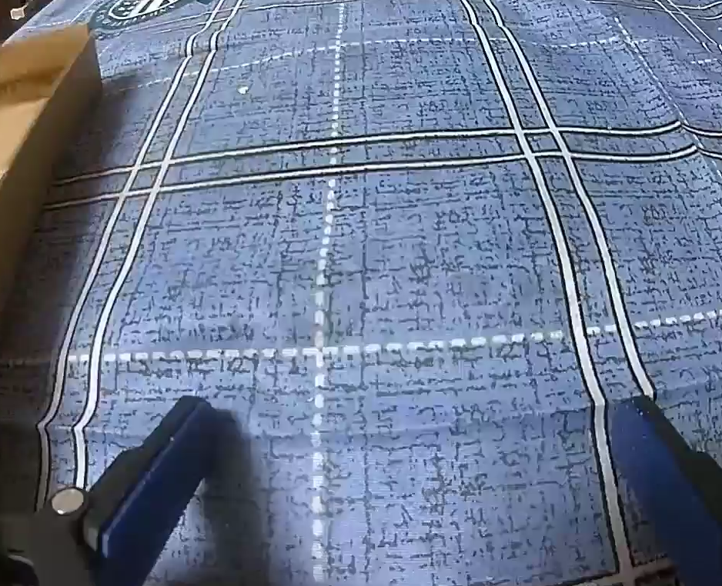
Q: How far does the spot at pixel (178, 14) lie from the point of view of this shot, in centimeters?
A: Roughly 26.0 cm.
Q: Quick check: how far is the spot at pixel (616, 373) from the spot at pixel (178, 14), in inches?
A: 12.5 in
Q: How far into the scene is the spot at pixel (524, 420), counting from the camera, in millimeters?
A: It's about 109 mm away.
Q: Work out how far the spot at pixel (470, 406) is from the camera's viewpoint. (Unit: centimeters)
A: That's 11.3 cm.
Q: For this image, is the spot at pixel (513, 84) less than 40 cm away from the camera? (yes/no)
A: yes
